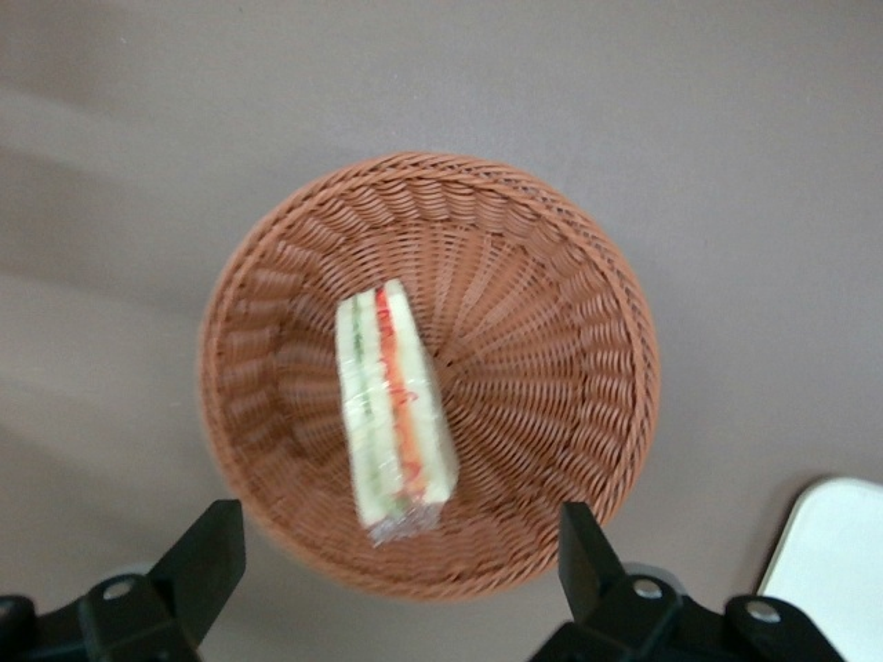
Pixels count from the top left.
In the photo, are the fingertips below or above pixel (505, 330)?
below
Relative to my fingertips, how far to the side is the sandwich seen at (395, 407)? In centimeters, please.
left by 1.5 cm
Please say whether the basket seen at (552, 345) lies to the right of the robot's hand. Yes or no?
yes
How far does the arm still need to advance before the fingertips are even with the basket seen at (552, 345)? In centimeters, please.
about 21.1 cm
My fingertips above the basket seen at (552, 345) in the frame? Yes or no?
no
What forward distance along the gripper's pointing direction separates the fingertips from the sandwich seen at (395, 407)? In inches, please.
about 5.2 in
